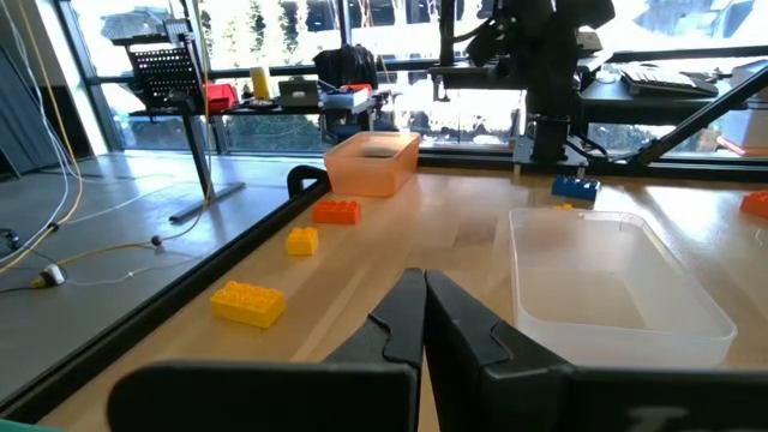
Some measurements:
Would moving the gripper 10 cm in its pointing direction leave it still before the yellow block near x=246, y=304?
Answer: yes
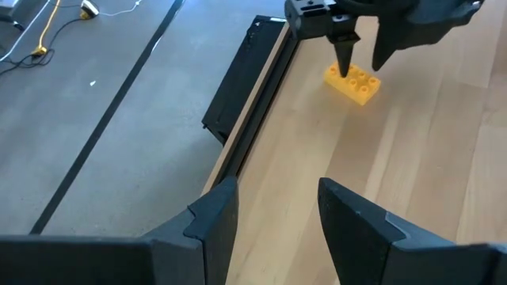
Would moving the gripper 10 cm in its pointing direction leave it still before the yellow block?
Answer: yes
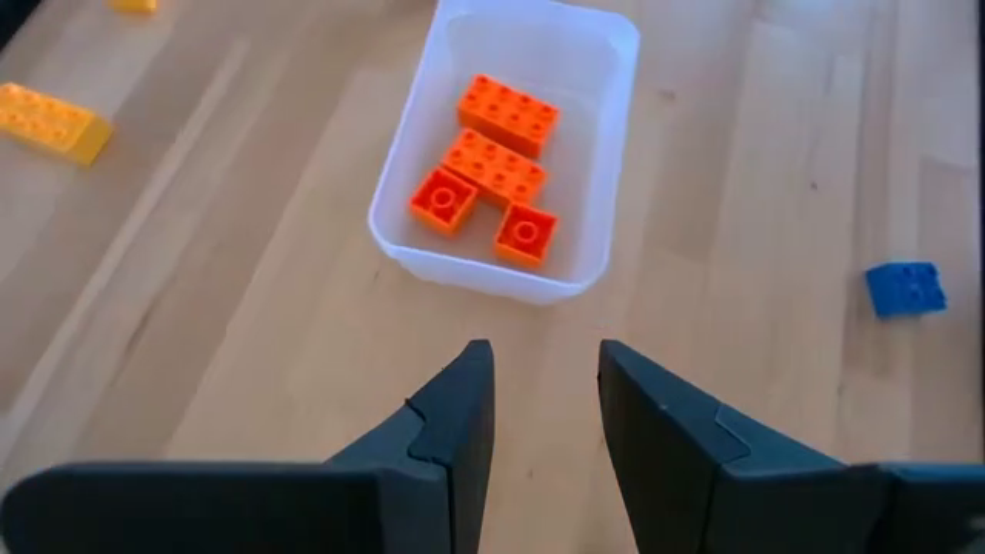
Would moving the gripper 15 cm in its pointing direction leave it still before the blue block?
Answer: yes
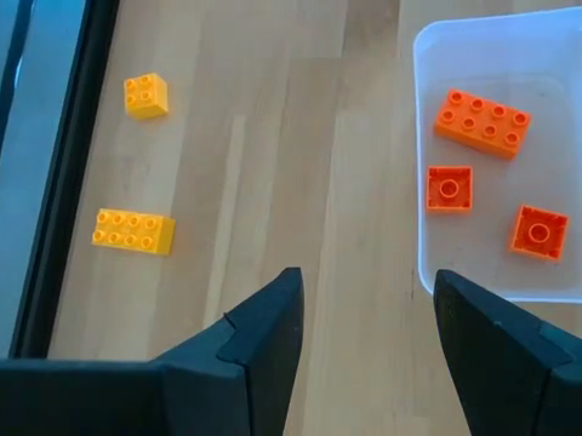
Would moving the gripper 50 cm in its pointing direction leave it still before the four-stud red-orange block near x=450, y=179?
Answer: no
